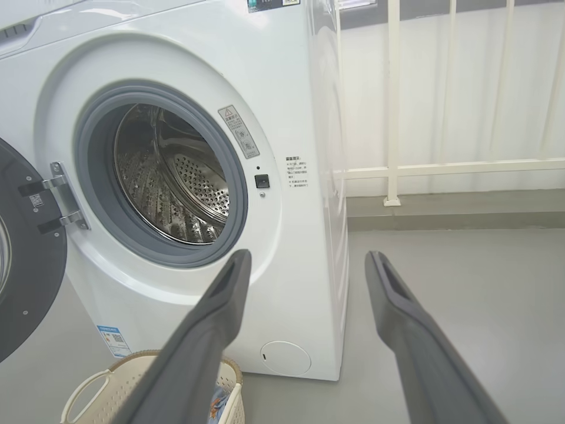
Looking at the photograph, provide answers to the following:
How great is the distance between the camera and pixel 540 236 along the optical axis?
1.000 metres

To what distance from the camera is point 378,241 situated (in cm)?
116.8

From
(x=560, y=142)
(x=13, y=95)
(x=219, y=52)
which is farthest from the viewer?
(x=560, y=142)

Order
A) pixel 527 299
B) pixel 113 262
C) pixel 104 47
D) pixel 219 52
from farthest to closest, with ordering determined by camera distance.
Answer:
pixel 527 299, pixel 113 262, pixel 104 47, pixel 219 52

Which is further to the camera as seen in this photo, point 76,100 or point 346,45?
point 346,45

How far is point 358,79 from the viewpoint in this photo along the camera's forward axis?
124.5 cm

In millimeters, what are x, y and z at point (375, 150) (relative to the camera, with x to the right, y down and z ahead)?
(421, -279, 1324)

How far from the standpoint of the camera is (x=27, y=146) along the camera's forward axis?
0.546 meters

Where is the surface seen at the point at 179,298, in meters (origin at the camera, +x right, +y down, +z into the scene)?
(-0.214, 0.181, 0.605)

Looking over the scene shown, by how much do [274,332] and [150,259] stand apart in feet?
0.956

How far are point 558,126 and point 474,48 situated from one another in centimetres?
44.9

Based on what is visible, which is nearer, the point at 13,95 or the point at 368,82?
the point at 13,95

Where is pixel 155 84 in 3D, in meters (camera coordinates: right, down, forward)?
(-0.190, -0.190, 0.459)

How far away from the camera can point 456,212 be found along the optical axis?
1149mm

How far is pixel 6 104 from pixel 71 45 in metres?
0.189

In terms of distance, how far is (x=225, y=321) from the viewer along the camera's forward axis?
0.081 metres

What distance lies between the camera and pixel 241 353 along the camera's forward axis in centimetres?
61.2

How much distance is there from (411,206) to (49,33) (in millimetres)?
1247

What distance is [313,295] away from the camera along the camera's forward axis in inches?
19.85

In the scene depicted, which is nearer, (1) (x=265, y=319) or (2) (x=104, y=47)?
(2) (x=104, y=47)

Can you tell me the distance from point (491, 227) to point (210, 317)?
1338 mm

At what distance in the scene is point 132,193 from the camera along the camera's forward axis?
2.345 feet

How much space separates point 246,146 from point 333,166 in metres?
0.177
